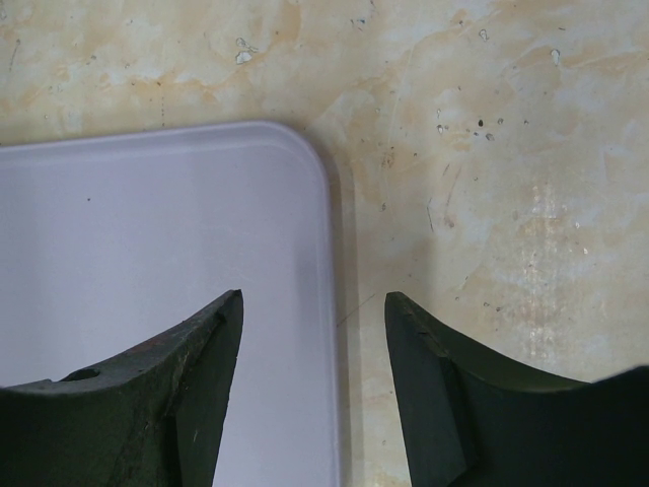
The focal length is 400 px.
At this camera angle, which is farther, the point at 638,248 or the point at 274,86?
the point at 274,86

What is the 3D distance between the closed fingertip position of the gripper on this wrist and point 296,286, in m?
0.05

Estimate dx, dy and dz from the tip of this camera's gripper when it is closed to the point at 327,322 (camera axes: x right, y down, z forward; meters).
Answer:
(0.005, 0.017, 0.047)

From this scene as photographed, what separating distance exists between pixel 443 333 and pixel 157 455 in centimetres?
7.0

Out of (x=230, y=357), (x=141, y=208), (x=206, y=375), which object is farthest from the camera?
(x=141, y=208)

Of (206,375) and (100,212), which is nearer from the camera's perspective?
(206,375)

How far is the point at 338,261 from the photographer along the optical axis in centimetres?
19.3

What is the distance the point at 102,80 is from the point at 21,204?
0.302 feet

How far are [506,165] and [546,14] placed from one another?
0.201 feet

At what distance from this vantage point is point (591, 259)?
16.5 cm

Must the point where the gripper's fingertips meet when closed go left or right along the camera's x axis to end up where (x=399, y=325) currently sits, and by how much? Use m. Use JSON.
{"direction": "right", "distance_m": 0.027}

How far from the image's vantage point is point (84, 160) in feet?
0.72

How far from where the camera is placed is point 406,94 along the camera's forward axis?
17.6 cm

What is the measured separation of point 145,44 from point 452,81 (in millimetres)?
157

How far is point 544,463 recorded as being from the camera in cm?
5.3

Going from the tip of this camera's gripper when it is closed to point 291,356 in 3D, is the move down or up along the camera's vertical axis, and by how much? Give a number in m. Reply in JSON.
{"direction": "down", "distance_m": 0.036}

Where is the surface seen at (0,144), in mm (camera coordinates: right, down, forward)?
(-196, -62, 238)

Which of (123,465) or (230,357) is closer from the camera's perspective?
(123,465)

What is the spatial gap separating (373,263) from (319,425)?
89 mm

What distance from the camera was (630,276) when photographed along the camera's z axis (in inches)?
6.38

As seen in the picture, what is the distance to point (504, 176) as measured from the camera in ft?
0.56

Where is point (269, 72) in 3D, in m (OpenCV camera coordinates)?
(-0.027, -0.084, 0.191)

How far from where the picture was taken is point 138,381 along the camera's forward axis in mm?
69

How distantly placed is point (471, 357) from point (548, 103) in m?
0.13

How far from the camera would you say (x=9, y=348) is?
0.25 m

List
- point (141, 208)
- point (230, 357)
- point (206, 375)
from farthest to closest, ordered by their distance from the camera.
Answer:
1. point (141, 208)
2. point (230, 357)
3. point (206, 375)

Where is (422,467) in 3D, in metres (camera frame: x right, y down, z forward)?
(0.025, 0.056, 0.100)
